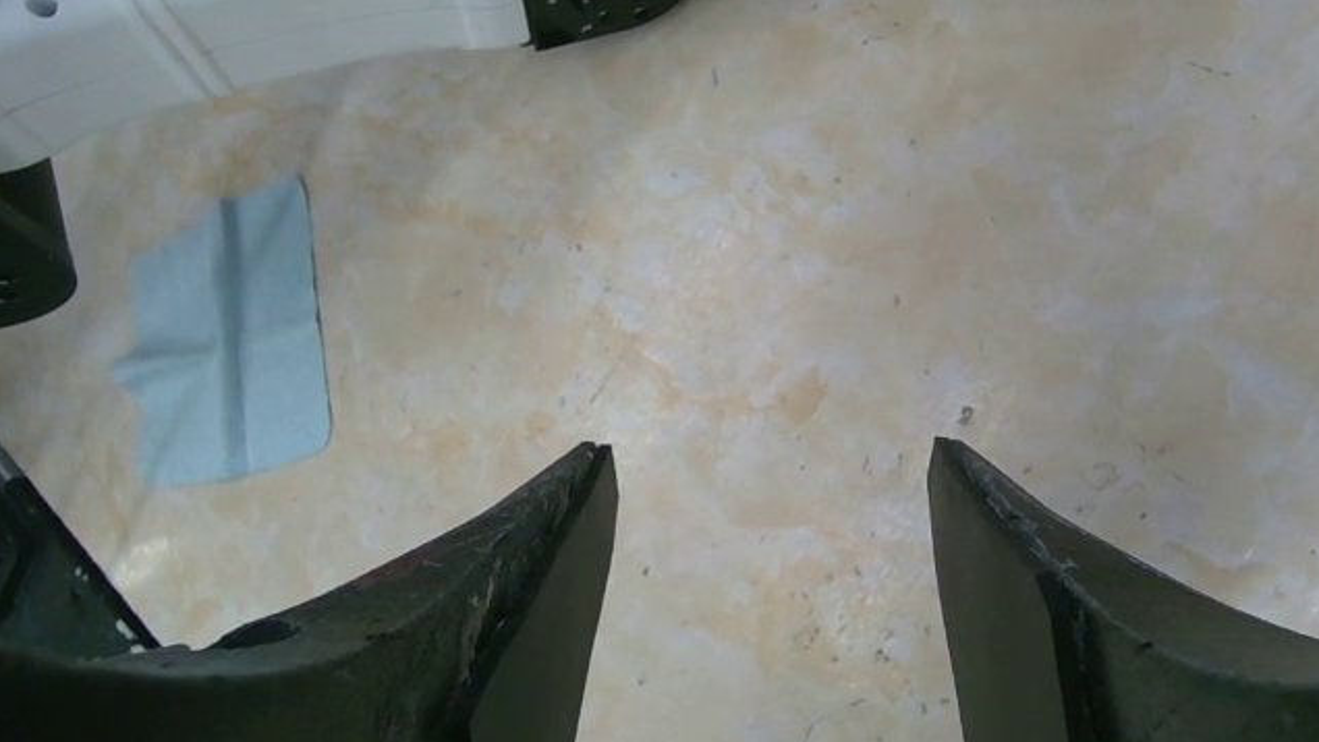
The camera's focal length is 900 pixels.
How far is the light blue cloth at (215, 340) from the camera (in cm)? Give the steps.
True span: about 13.1 cm
Opposite edges: (203, 219), (230, 479)
Apparent span = sqrt((230 - 203)^2 + (479 - 219)^2) = 261 px
Distance = focal length * true span / apparent span = 900 * 13.1 / 261 = 45.2 cm
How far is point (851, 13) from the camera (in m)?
0.32
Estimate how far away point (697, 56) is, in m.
0.34
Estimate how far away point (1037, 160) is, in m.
0.29
